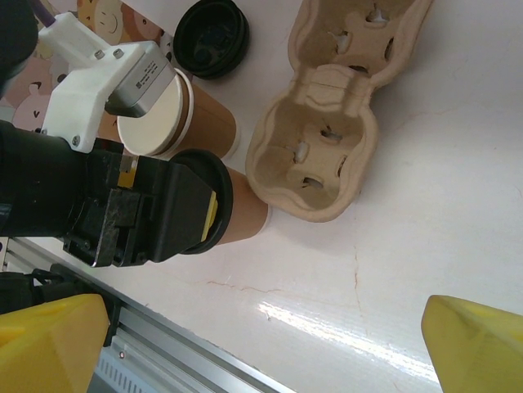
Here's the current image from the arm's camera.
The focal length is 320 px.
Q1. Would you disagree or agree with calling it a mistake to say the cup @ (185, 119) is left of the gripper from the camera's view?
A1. disagree

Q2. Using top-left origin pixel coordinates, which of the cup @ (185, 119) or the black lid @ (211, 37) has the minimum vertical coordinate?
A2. the black lid

